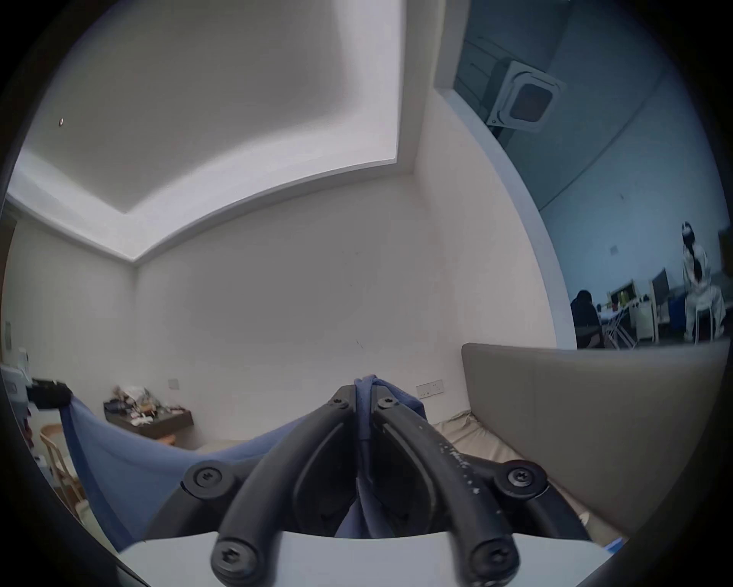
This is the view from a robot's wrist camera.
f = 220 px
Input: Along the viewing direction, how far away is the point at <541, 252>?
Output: ~22.4 in.
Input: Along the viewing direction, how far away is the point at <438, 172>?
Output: ~44.4 in.
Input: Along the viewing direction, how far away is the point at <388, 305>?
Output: ~55.3 in.
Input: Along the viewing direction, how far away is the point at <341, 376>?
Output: ~52.6 in.
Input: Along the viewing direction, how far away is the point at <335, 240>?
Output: ~59.6 in.
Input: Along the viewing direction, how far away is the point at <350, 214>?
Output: ~61.0 in.
